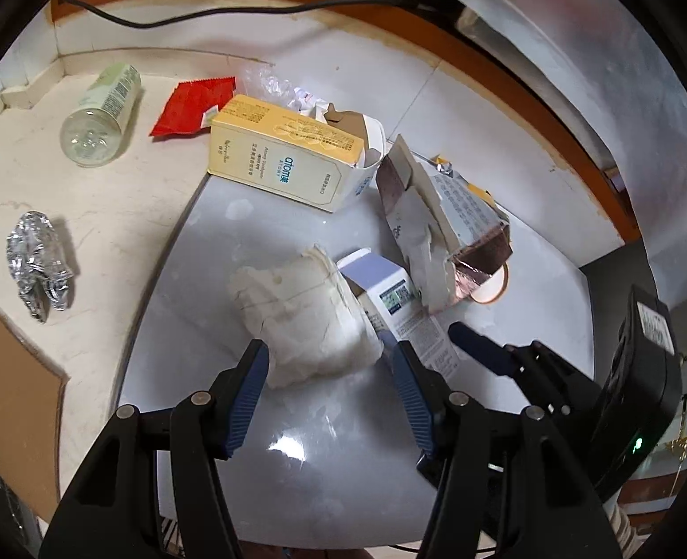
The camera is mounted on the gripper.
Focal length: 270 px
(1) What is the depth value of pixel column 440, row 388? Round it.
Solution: 0.09 m.
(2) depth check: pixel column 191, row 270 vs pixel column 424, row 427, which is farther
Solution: Pixel column 191, row 270.
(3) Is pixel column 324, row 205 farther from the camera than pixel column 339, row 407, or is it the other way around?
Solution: Pixel column 324, row 205.
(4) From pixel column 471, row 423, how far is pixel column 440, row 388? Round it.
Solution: 0.02 m.
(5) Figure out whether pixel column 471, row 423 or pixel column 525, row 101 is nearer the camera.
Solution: Pixel column 471, row 423.
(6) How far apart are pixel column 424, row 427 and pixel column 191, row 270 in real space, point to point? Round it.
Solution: 0.17 m.
